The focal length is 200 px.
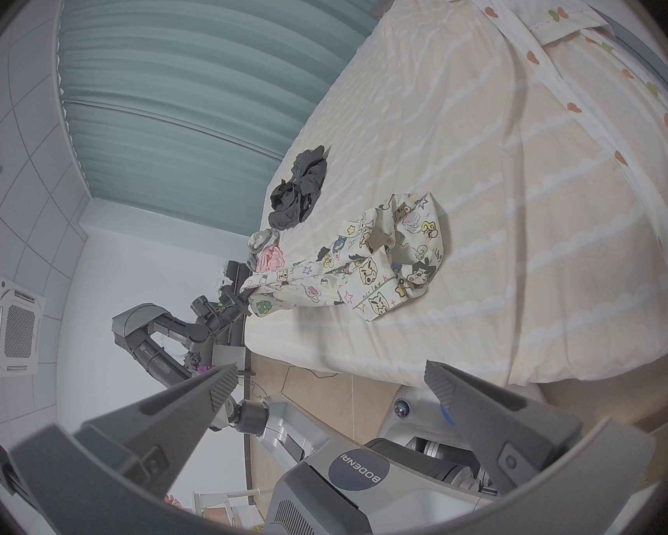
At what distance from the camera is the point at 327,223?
1.987 feet

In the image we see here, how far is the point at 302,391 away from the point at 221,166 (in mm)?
2259

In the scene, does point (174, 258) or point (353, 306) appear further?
point (174, 258)

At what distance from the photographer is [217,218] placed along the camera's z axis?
247.7cm

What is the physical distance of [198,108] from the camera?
1151 mm

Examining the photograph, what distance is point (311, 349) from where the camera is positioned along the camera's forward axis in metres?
0.54

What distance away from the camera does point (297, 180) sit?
754 millimetres

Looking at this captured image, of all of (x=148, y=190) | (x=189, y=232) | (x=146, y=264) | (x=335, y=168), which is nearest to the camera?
(x=335, y=168)

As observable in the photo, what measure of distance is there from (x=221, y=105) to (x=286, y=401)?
1930 mm

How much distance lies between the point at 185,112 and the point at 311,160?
58.14 inches

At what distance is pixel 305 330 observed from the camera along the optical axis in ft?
1.94

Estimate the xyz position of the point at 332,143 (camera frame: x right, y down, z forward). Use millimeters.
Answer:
(-3, -495, 730)

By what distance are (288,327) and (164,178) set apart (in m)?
2.36

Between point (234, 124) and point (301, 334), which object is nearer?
point (301, 334)

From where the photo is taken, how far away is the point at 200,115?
47.39 inches

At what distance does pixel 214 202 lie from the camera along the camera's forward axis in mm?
2188

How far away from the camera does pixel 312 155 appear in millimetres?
730

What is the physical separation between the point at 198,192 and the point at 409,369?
8.670 ft

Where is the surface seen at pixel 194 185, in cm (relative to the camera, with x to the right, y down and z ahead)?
(-159.1, -93.8, 189.2)

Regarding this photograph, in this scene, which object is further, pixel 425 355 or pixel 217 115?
pixel 217 115

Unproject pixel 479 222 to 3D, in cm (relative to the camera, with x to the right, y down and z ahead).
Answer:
(19.6, -5.9, 23.3)

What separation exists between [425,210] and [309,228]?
0.49 metres

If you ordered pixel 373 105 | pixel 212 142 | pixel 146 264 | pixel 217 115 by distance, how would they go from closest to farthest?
pixel 373 105 → pixel 217 115 → pixel 212 142 → pixel 146 264
